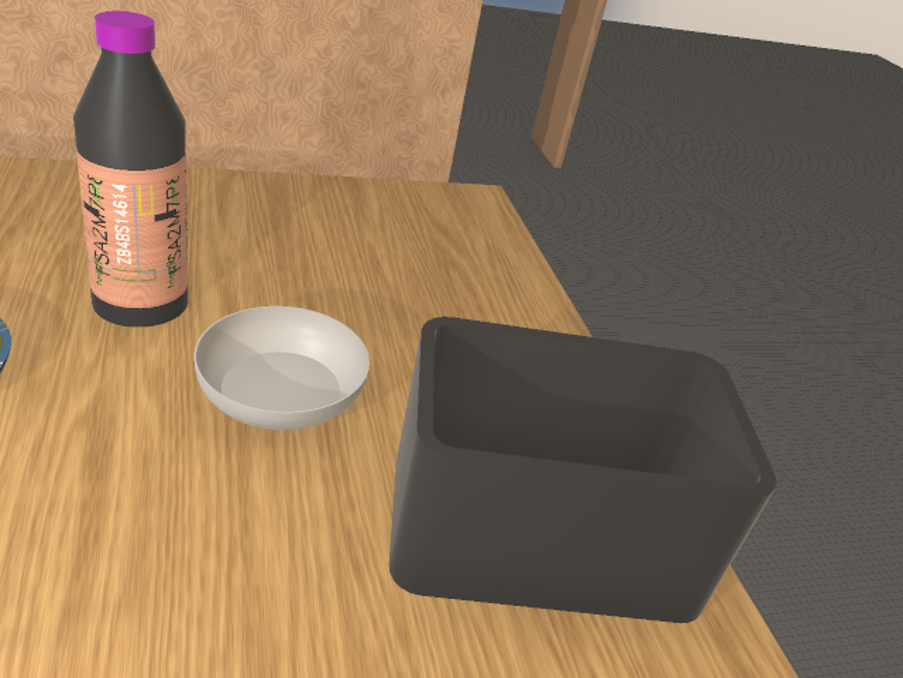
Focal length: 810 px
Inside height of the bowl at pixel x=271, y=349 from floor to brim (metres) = 0.025
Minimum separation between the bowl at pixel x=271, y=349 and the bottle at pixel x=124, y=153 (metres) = 0.051
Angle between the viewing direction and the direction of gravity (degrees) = 55
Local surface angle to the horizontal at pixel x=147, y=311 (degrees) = 89
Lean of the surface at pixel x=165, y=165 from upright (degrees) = 1
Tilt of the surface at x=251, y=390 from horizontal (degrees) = 0
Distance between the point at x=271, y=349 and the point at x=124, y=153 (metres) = 0.144
